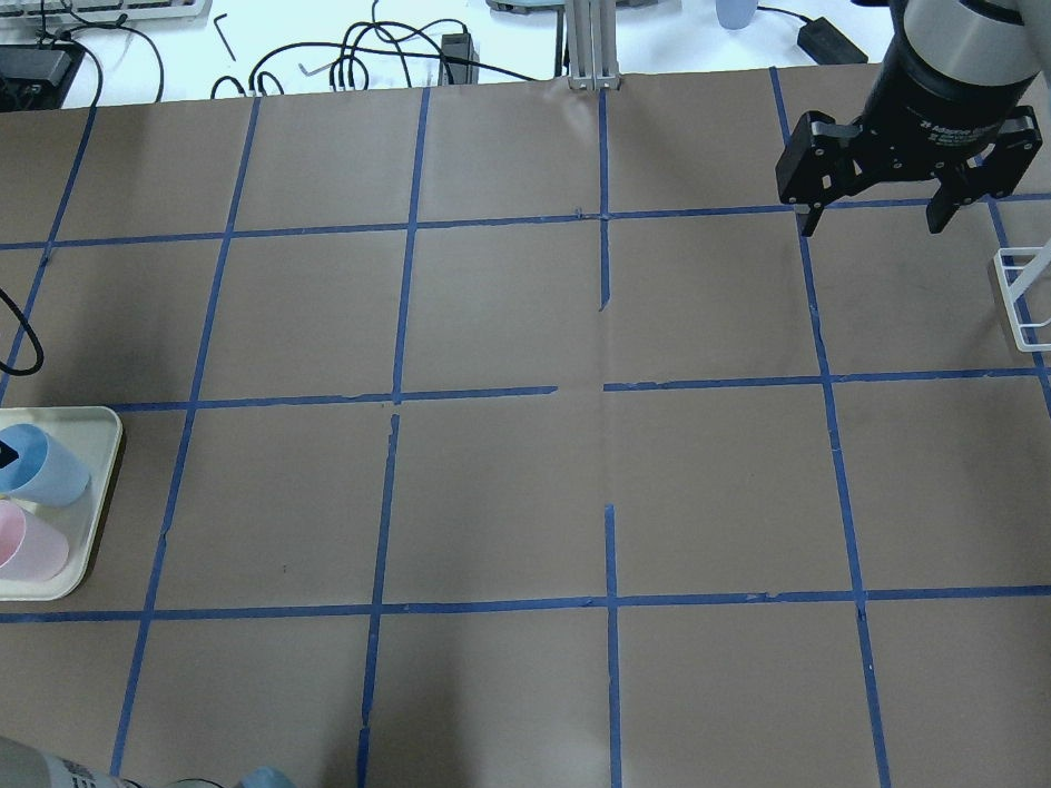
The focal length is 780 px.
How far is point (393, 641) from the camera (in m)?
0.779
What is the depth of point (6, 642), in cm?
80.3
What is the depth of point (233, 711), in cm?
76.2
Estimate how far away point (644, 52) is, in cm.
120.7
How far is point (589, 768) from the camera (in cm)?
72.0
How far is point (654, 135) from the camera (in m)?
1.036
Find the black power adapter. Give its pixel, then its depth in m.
(818, 38), 1.170 m
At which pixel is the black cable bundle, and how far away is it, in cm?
(355, 48), 119.2 cm
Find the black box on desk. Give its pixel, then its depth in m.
(11, 77), 1.221 m
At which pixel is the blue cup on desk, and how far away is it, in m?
(730, 13), 1.195 m
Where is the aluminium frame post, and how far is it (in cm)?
(592, 55), 101.0 cm
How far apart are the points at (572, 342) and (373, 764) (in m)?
0.484
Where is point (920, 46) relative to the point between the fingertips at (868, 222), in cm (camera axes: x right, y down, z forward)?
-3.4, -5.1, -16.8
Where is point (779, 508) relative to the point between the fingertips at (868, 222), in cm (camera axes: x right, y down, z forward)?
-0.2, 24.2, 25.4
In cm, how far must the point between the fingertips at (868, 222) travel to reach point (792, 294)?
36.1
